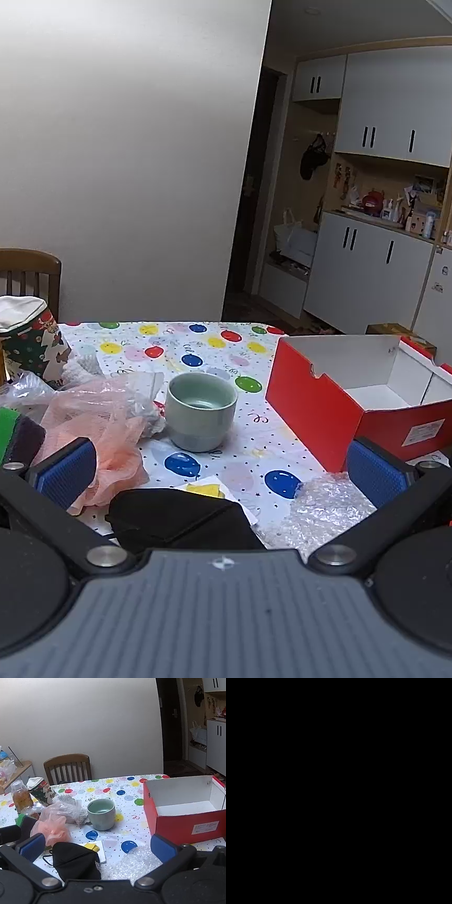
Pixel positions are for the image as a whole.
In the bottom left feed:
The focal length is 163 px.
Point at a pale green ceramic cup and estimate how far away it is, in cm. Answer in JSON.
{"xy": [101, 814], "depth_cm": 46.4}
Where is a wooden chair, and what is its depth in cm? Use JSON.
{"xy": [67, 767], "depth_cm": 150.5}
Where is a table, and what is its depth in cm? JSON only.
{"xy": [124, 788], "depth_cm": 74.3}
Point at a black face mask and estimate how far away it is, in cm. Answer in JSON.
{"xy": [73, 859], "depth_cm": 39.3}
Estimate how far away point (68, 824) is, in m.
0.56
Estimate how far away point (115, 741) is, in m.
1.42
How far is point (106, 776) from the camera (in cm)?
157.1
